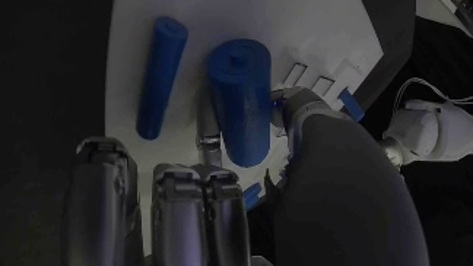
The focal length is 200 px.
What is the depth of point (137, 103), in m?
0.090
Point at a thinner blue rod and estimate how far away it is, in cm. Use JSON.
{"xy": [161, 78], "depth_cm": 7.9}
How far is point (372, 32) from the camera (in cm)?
21.1
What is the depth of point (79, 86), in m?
0.065
